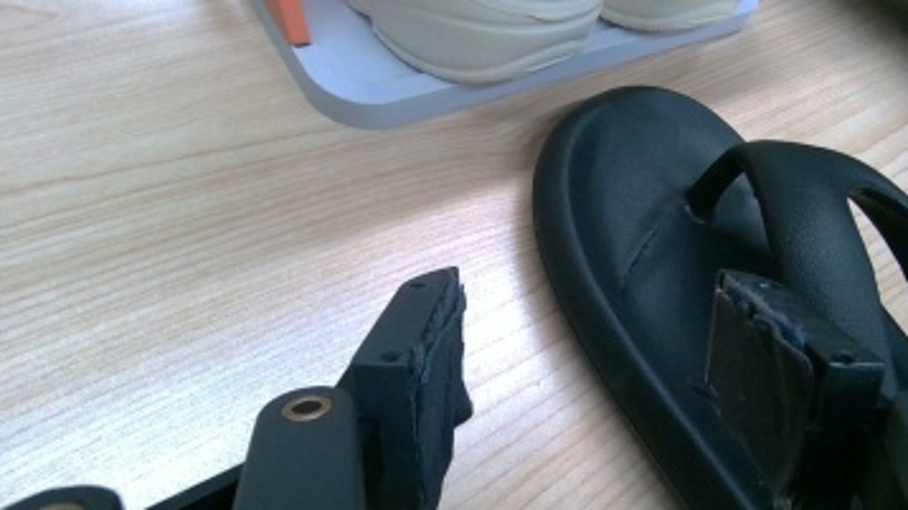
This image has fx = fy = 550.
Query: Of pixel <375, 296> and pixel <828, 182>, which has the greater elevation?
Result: It's pixel <828, 182>.
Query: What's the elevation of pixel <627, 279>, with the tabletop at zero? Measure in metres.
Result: Its height is 0.016 metres.
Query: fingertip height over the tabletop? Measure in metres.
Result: The tips are 0.065 metres up.
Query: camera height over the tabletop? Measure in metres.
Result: The camera is at 0.159 metres.
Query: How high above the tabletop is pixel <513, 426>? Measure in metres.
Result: It's 0.000 metres up.
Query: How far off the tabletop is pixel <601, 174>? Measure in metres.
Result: Its height is 0.018 metres.
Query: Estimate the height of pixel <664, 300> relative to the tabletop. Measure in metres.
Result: It's 0.015 metres up.
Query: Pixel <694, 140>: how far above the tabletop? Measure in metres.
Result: It's 0.019 metres up.
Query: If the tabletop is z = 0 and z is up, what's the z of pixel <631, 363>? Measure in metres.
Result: Its height is 0.019 metres.
